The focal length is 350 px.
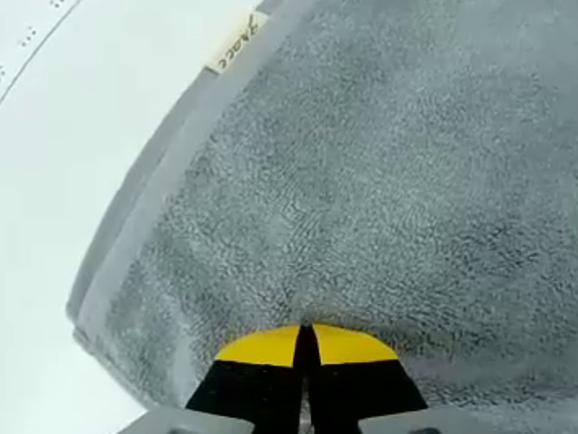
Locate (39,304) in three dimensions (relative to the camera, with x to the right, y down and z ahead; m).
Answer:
(-0.138, 0.054, 0.150)

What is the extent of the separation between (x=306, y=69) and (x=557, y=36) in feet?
0.464

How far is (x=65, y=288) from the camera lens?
148mm

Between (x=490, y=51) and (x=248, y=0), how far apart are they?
130 mm

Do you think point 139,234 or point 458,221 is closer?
point 458,221

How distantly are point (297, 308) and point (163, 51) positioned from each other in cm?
14.5

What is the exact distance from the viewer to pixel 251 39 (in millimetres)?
152

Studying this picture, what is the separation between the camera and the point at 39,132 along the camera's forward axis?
6.69 inches

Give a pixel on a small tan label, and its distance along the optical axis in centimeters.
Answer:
[238, 44], 15.3 centimeters

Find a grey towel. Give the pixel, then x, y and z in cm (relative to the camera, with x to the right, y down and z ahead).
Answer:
(461, 132), at (7.1, -3.4, 12.7)

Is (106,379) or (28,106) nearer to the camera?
(106,379)

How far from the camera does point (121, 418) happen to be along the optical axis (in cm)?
13.3

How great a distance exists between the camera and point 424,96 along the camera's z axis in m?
0.132

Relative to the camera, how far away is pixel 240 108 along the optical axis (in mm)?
145

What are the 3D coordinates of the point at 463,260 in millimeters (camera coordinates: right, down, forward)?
(65, 18, 119)

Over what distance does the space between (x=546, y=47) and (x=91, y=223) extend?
0.813 feet

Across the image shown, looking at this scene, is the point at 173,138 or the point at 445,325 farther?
the point at 173,138

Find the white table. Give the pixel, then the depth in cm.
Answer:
(56,148), 16.5 cm

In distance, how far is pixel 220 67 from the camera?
0.499 ft

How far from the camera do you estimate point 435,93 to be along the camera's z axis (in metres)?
0.131
